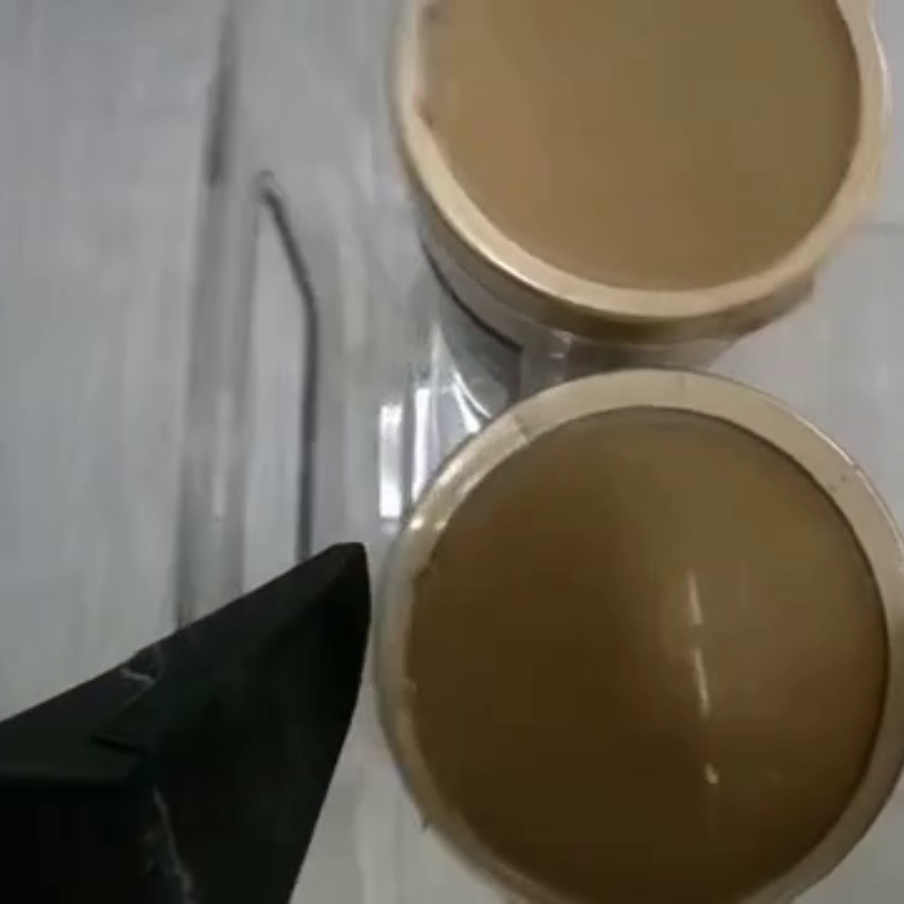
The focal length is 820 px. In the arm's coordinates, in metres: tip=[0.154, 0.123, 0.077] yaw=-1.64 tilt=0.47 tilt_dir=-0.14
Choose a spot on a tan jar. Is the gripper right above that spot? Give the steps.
Tan jar: at (644, 626)
Spot straight below the gripper: (646, 590)
Error right in the picture ≈ -0.003 m
Error up in the picture ≈ -0.002 m
Picture right, in the arm's axes = (cos(yaw), sin(yaw)) = (cos(-1.64), sin(-1.64)) = (-0.069, -0.998)
Picture up, in the arm's axes = (-sin(yaw), cos(yaw)) = (0.998, -0.069)
Move = error right × picture right + error up × picture up = -0.003 × (-0.069, -0.998) + (-0.002) × (0.998, -0.069) = (-0.002, 0.003) m
Target = tip + move = (0.154, 0.123) + (-0.002, 0.003) = (0.152, 0.126) m
Length of the move = √((-0.002)² + 0.003²) = 0.004 m
Lined up (within 0.02 m)? 0.004 < 0.02, so yes
